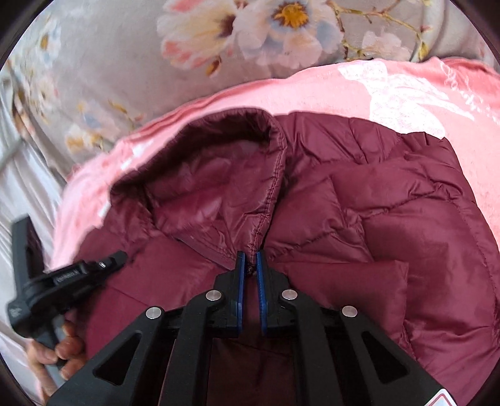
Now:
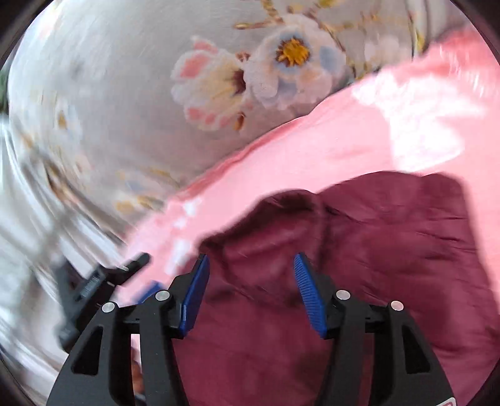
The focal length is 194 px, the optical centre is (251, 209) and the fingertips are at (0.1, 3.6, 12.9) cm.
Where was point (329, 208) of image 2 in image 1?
[289, 139]
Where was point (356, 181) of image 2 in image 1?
[324, 117]
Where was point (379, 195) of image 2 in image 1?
[351, 136]
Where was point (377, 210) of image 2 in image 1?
[347, 151]
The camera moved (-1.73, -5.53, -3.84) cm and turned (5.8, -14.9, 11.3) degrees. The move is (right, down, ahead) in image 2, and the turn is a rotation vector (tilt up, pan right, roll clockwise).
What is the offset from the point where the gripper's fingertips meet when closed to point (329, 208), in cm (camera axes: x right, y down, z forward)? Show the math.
Same point in image 1: (289, 139)
Lens distortion: small
Without the rotation = (289, 139) rotated by (-5.8, 14.9, -11.3) degrees = (329, 145)
Parallax in y = 145 − 208 = -63 px
Pixels from centre = 145 − 209 = -64 px
Depth = (focal length × move down − pixels from centre × move ahead) ÷ parallax = (194 × (-5.53) − (-64) × (-3.84)) ÷ (-63) = (-1072.82 − 245.76) ÷ (-63) = -1318.58 ÷ (-63) = 20.9 cm
Right of the camera ≈ 8.9 cm
Down from the camera ≈ -0.2 cm
From the fingertips = (right, down, depth) − fingertips = (8.9, -0.2, 20.9) − (0.1, 3.6, 12.9) = (8.8, -3.8, 8.0) cm
Between the fingers? no
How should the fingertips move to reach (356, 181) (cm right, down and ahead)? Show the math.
Same point in image 1: (324, 117)
Lens distortion: too large to triangulate
Estimated depth ≈ 20.3 cm
Right of the camera ≈ 12.3 cm
Down from the camera ≈ -3.3 cm
From the fingertips = (right, down, depth) − fingertips = (12.3, -3.3, 20.3) − (0.1, 3.6, 12.9) = (12.2, -6.9, 7.4) cm
Between the fingers? no
